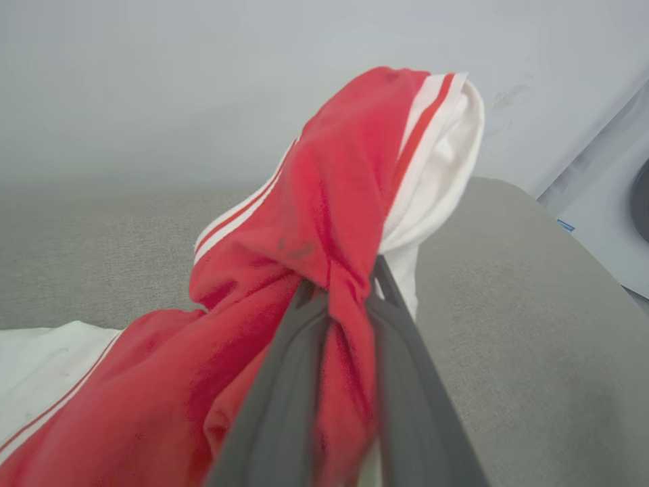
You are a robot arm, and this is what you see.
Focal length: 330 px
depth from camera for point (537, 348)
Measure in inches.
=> 14.4 in
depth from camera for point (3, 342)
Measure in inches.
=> 9.9 in
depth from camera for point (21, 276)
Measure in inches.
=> 11.3 in
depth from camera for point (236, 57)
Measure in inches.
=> 16.9 in
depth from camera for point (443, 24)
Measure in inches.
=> 18.8 in
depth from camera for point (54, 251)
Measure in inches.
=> 12.2 in
